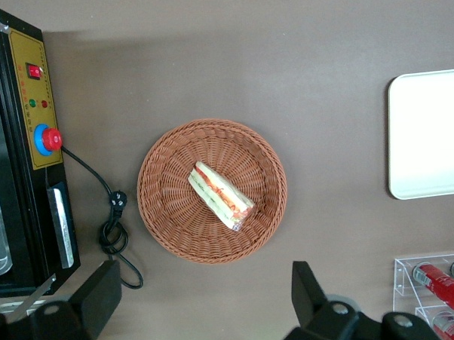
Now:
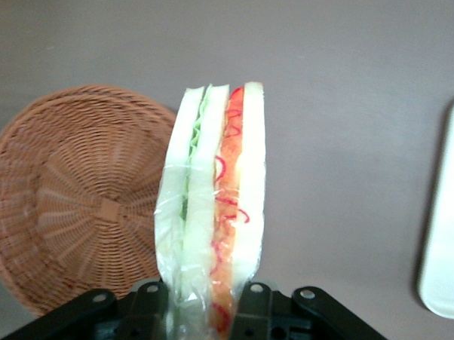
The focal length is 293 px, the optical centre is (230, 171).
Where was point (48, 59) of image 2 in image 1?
[147, 107]
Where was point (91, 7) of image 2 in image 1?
[168, 69]
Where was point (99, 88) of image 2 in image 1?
[200, 121]
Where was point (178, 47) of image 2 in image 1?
[229, 83]
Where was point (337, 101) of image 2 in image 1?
[327, 96]
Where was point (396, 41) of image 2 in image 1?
[352, 55]
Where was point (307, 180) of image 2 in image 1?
[319, 144]
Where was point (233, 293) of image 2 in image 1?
moved
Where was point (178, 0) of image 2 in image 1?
[223, 55]
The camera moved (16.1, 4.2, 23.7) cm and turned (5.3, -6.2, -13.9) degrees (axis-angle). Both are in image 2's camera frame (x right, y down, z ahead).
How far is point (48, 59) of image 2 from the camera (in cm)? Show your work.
Match in image 1: (147, 107)
Lens distortion: small
Without the rotation = (147, 107) rotated by (-5.3, 6.2, 13.9) degrees = (195, 122)
Parallax in x = 195 − 48 = 147 px
Pixels from centre = 195 − 230 = -35 px
Depth = (focal length × move right − pixels from centre × move ahead) ÷ parallax = (293 × 16.1 − (-35) × 23.7) ÷ 147 = (4717.3 − (-829.5)) ÷ 147 = 5546.8 ÷ 147 = 37.7 cm
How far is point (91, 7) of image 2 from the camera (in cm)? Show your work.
Match in image 1: (168, 69)
Lens distortion: small
Without the rotation = (168, 69) rotated by (-5.3, 6.2, 13.9) degrees = (223, 92)
Parallax in x = 223 − 91 = 132 px
Pixels from centre = 223 − 230 = -7 px
Depth = (focal length × move right − pixels from centre × move ahead) ÷ parallax = (293 × 16.1 − (-7) × 23.7) ÷ 132 = (4717.3 − (-165.9)) ÷ 132 = 4883.2 ÷ 132 = 37.0 cm
